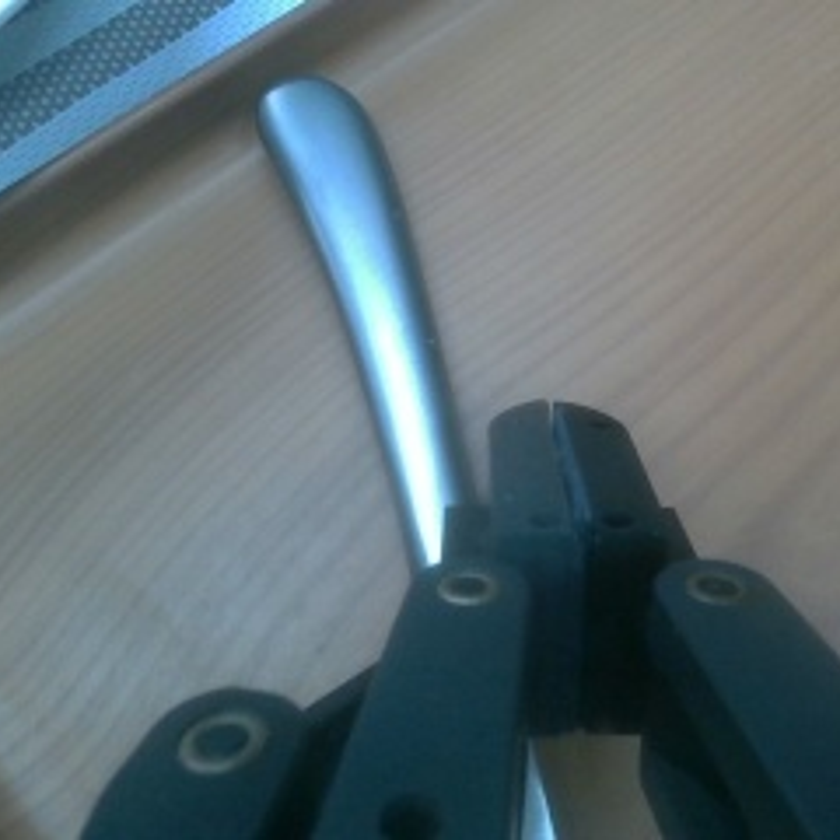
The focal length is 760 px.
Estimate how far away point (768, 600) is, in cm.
6.9
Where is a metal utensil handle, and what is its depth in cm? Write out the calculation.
Position in the image: (365, 281)
Edges: (346, 327), (425, 299)
Span in the image = sqrt((425 - 346)^2 + (327 - 299)^2) = 84 px
Real span: about 1.3 cm
Depth = focal length * real span / span in the image = 760 * 1.3 / 84 = 11.8 cm
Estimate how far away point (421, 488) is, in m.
0.102
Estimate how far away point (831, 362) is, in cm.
12.4
